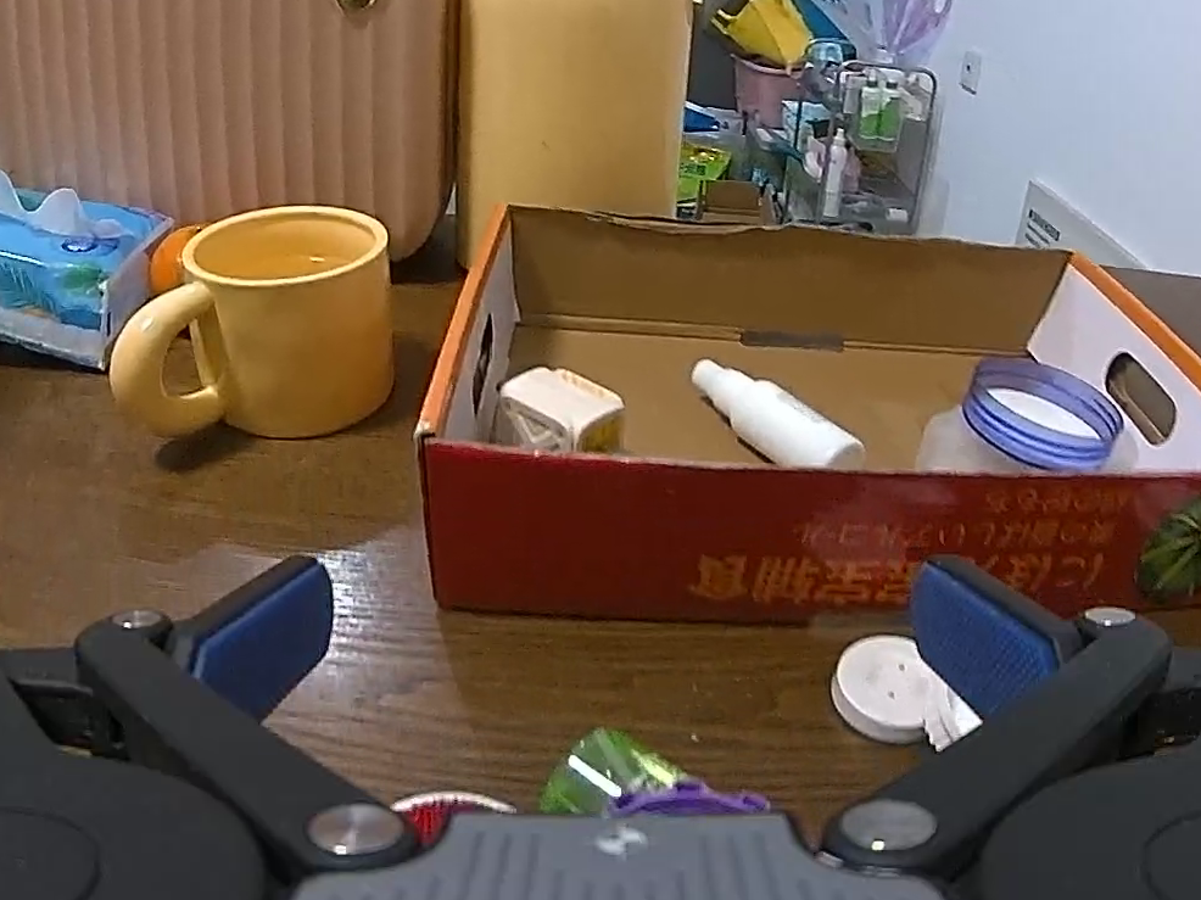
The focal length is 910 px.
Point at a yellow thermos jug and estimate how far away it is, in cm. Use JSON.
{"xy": [577, 3], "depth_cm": 47.5}
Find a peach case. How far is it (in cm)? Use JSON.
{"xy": [178, 57], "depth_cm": 46.2}
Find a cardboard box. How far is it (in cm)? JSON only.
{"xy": [875, 326], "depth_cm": 50.2}
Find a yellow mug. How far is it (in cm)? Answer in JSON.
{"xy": [286, 300], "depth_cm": 35.6}
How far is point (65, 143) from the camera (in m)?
0.476
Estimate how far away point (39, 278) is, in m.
0.392
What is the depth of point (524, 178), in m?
0.517
